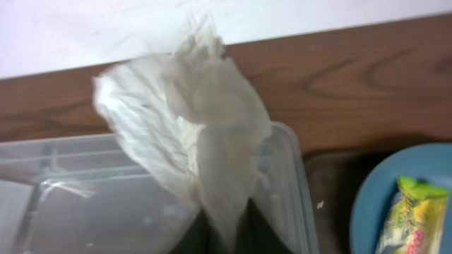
Q1. Moving forward 7 cm along where it's aimed, does the hand stay short of the round dark-blue plate located at (421, 162)? (Y/N)
A1. Y.

Q2. Relative to the gripper, how far over to the left or right is the round dark-blue plate located at (421, 162)?
A2. Right: 20.2 cm.

